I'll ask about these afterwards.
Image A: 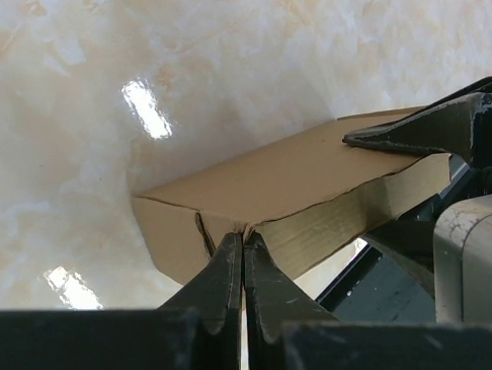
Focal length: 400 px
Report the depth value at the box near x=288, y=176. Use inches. around 7.7 inches
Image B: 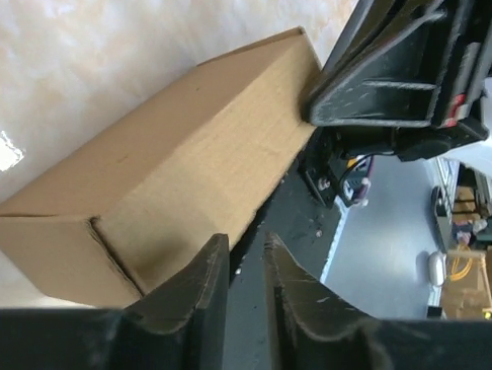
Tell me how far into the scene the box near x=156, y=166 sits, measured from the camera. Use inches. around 5.6 inches
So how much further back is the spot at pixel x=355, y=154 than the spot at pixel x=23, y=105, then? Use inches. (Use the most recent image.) around 9.9 inches
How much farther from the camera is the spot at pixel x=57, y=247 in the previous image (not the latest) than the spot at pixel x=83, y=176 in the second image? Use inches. 2.1 inches
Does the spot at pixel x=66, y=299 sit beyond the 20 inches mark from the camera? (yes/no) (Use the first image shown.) no
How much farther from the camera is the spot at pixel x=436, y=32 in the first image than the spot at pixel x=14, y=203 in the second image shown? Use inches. 8.7 inches
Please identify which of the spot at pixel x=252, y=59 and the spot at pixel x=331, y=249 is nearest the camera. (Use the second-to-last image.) the spot at pixel x=331, y=249
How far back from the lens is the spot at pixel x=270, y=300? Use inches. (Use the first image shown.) around 3.3 inches
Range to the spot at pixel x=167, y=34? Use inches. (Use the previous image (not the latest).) around 9.8 inches
